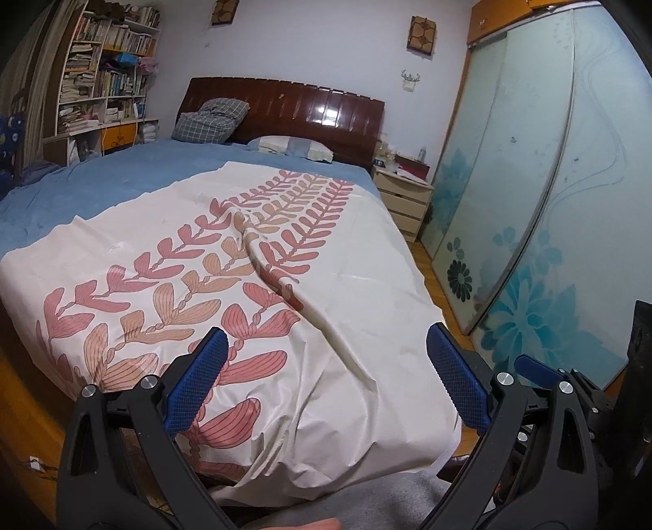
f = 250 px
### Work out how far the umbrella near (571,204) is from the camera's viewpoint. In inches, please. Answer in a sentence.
I can't find the umbrella in this picture.

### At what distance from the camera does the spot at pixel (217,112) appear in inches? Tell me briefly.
About 63.9 in from the camera.

